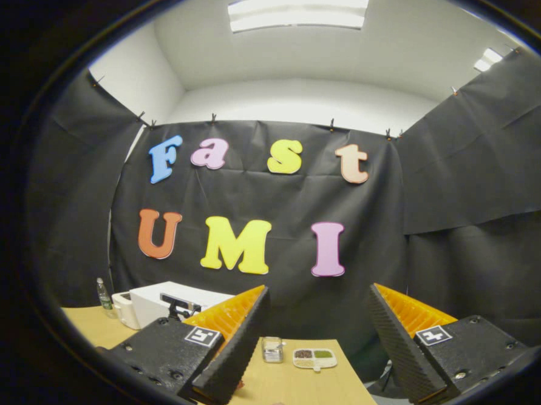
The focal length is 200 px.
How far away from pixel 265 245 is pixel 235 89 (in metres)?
1.824

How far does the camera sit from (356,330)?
2.457 feet

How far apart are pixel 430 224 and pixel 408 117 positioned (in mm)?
1350

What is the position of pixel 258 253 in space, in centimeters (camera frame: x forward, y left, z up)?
(97.1, 6.9, -29.6)

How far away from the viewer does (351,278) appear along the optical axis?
0.855 metres

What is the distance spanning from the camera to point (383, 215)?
2.955 feet

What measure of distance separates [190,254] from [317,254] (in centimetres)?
68.7

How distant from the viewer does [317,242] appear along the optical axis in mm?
938

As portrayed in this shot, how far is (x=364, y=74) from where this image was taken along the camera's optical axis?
148.8 centimetres

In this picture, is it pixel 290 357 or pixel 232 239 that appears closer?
pixel 290 357

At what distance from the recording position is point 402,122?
4.245 feet

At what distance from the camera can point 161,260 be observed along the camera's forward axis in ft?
3.181

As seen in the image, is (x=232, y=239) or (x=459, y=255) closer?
(x=459, y=255)

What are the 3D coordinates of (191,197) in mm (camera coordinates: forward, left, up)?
(1091, 472, 38)

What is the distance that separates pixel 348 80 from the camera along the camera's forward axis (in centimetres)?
162.7

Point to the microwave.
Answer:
(156, 295)

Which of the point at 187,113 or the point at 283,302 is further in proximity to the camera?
the point at 187,113

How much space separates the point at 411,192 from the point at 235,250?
99.2cm
